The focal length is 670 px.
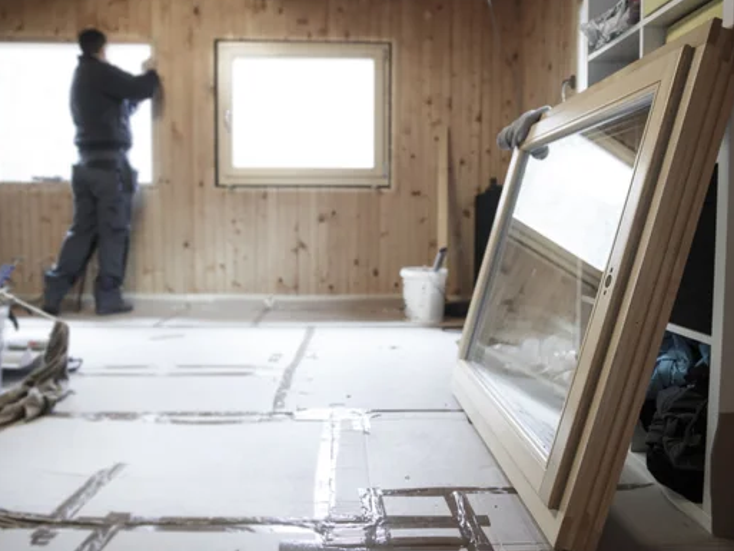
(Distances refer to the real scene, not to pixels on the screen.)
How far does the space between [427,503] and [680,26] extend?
1.37 meters

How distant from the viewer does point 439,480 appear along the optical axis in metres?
1.70

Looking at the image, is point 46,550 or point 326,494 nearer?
point 46,550

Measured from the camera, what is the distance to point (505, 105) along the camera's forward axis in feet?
16.1

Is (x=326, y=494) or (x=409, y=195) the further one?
(x=409, y=195)

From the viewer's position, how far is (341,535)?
4.62 ft

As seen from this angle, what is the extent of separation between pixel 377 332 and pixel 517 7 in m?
2.69

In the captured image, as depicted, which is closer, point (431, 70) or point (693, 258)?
point (693, 258)

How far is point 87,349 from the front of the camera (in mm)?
3383

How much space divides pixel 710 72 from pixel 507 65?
387 cm

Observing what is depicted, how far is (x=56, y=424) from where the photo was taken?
2180mm

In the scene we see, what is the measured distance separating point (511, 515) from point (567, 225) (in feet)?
3.15

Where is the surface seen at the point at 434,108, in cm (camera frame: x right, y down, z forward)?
(50, -124, 494)

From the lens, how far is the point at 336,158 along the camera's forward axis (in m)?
4.95

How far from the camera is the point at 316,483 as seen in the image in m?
1.69

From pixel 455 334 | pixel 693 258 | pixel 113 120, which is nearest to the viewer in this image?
pixel 693 258

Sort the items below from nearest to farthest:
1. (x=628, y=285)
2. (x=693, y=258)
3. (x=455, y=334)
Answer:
1. (x=628, y=285)
2. (x=693, y=258)
3. (x=455, y=334)

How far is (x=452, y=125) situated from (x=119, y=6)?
2.55m

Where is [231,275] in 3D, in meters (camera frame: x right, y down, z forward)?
(-1.02, 0.00, 5.03)

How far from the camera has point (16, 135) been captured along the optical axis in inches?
194

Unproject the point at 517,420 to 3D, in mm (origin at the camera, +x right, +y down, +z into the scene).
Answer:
(403, 388, 1779)

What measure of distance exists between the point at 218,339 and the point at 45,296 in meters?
1.64

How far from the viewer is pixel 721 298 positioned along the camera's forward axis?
4.40 feet
